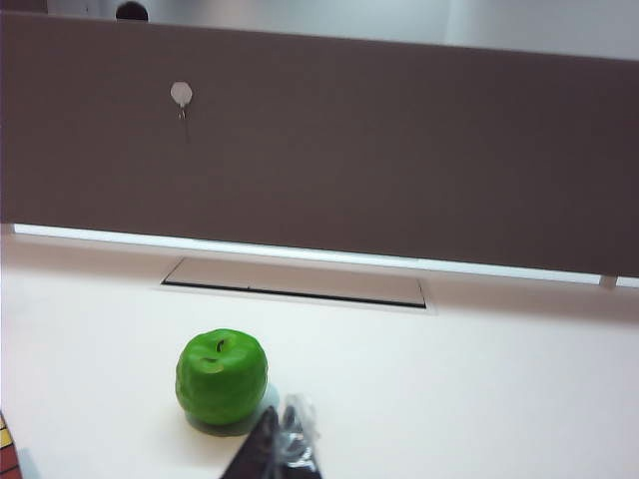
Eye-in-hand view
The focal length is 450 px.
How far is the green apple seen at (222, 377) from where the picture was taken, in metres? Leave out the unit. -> 0.368
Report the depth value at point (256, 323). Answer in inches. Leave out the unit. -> 22.0
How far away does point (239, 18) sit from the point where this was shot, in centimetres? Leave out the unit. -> 395.6
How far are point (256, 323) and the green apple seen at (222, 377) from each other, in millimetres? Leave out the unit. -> 191
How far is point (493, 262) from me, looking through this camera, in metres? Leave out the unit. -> 0.738
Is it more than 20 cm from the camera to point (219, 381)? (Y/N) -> Y.
